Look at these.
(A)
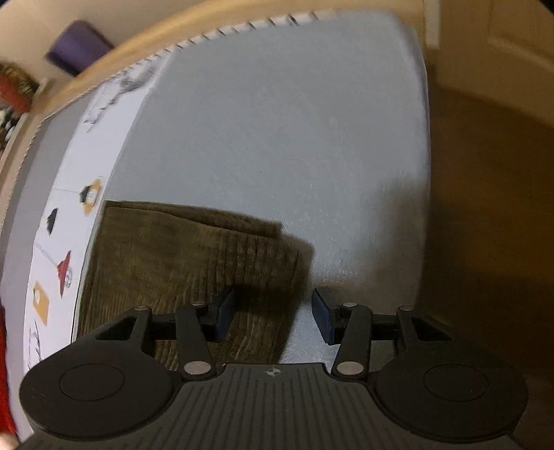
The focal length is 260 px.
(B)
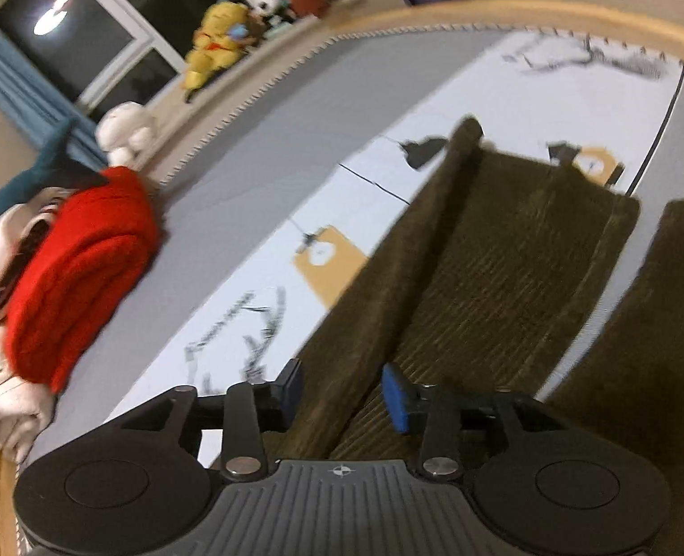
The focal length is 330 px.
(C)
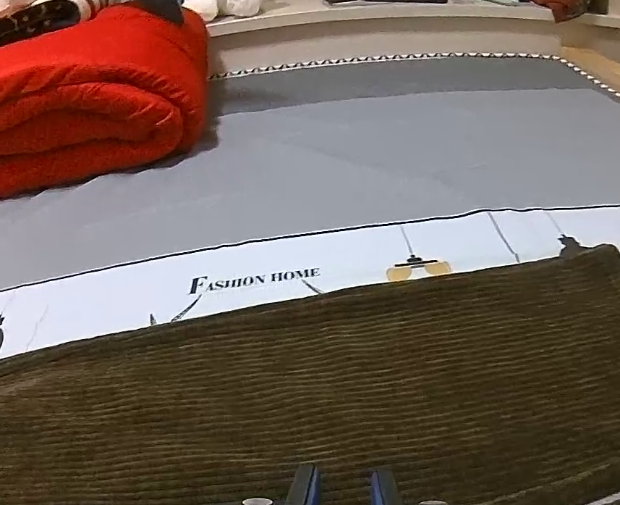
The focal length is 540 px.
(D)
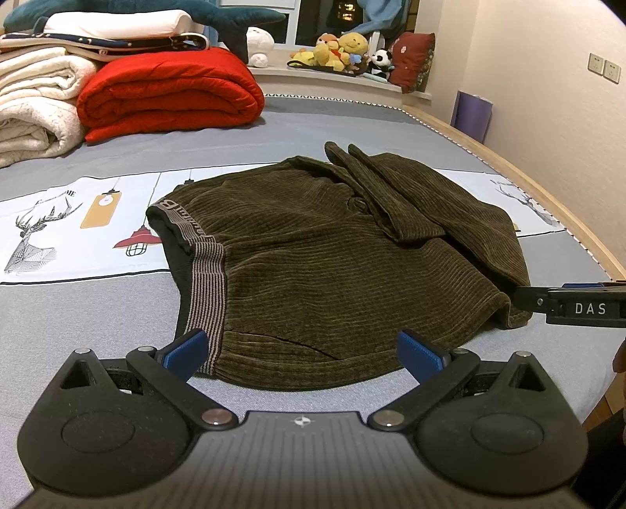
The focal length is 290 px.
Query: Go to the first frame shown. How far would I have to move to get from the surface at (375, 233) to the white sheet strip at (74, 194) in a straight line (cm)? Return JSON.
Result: {"value_cm": 48.4}
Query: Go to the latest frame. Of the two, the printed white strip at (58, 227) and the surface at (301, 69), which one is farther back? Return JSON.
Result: {"value": "surface at (301, 69)"}
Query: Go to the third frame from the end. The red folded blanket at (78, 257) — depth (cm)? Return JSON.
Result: {"value_cm": 53.6}
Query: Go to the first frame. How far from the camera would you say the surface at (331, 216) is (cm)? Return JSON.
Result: {"value_cm": 19.0}
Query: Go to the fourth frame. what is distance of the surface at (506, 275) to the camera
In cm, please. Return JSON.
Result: {"value_cm": 35.8}
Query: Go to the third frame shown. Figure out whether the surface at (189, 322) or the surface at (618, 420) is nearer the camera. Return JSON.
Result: {"value": "surface at (618, 420)"}
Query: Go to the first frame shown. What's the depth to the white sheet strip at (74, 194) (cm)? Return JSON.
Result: {"value_cm": 36.8}
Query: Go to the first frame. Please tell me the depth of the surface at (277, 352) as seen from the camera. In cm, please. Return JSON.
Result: {"value_cm": 17.2}
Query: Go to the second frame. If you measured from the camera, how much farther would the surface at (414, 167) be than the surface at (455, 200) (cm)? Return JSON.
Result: {"value_cm": 7.5}
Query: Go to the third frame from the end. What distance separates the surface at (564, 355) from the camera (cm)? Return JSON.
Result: {"value_cm": 17.1}
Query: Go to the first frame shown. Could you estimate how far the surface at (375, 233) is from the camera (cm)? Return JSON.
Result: {"value_cm": 17.5}
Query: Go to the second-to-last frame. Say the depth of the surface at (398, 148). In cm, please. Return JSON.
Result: {"value_cm": 75.4}
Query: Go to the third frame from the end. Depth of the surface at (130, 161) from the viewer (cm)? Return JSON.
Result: {"value_cm": 97.0}
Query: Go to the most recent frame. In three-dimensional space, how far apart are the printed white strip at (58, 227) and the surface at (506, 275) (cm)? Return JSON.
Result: {"value_cm": 73.2}
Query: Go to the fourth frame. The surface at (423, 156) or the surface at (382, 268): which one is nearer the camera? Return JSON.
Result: {"value": "surface at (382, 268)"}
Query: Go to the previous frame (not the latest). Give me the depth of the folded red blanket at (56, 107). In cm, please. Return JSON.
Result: {"value_cm": 73.3}
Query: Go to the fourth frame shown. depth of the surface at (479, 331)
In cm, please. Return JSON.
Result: {"value_cm": 31.5}
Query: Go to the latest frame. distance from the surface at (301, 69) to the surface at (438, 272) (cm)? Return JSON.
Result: {"value_cm": 130.1}
